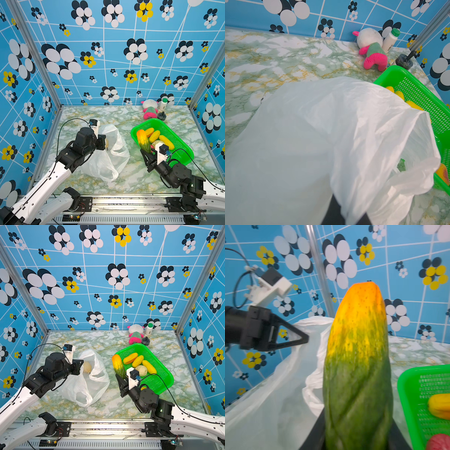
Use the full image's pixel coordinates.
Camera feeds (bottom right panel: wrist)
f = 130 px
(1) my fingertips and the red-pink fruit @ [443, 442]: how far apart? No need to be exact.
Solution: 10 in
